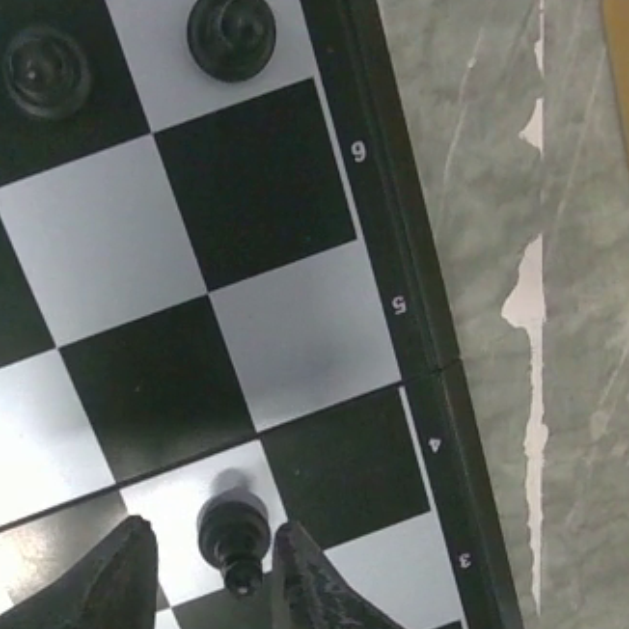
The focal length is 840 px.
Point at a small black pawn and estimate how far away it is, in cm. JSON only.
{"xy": [234, 22], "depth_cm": 14.4}
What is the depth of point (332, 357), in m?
0.174
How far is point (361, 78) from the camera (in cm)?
15.5
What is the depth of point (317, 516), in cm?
18.7
